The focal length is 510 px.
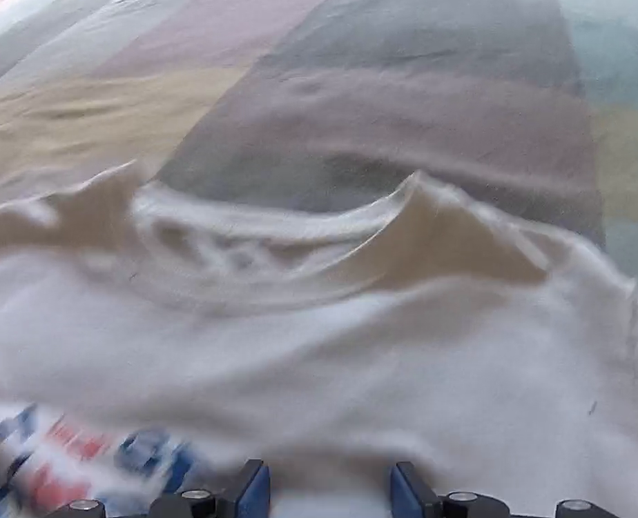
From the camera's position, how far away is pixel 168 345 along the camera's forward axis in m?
0.197

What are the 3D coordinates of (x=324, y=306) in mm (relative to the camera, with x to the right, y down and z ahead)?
(2, 18, 199)

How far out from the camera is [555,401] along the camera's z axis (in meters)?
0.160

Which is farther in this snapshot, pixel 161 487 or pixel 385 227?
pixel 385 227

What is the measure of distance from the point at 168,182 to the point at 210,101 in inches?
3.61

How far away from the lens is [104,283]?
0.227 metres

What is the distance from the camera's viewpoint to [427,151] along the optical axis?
0.272m

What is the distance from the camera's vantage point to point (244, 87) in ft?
1.144

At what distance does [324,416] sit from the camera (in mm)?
167

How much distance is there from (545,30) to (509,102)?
170 millimetres

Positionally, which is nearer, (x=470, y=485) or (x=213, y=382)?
(x=470, y=485)

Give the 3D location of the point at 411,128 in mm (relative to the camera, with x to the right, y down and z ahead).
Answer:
(53, -77, 290)

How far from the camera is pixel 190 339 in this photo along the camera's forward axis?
7.78 inches

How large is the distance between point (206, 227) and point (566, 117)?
229mm

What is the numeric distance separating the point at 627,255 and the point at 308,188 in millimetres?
158

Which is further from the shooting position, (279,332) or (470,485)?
(279,332)

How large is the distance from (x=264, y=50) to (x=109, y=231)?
0.221 meters

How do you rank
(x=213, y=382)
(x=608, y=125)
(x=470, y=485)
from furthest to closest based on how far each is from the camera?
(x=608, y=125) → (x=213, y=382) → (x=470, y=485)

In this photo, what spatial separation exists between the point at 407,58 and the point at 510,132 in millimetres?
117

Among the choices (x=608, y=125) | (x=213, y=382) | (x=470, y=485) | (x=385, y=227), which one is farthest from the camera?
(x=608, y=125)

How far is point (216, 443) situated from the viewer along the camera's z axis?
16.4cm

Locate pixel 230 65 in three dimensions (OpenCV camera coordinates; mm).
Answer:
(-69, -154, 383)

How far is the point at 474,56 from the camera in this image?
14.19 inches
